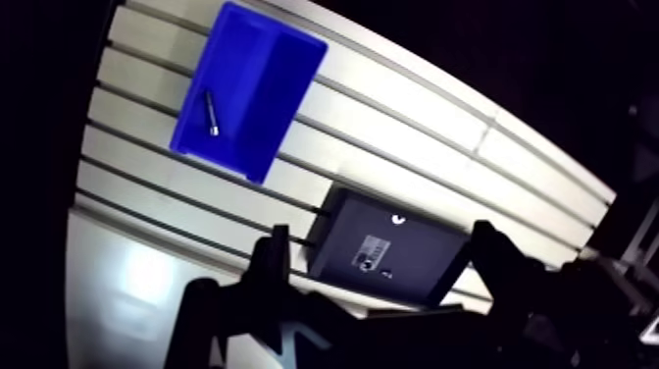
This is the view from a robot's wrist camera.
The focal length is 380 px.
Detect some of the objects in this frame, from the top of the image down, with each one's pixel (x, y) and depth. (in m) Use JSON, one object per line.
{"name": "blue plastic bin", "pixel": [254, 72], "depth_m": 0.391}
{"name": "black plastic box", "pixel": [367, 245], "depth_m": 0.493}

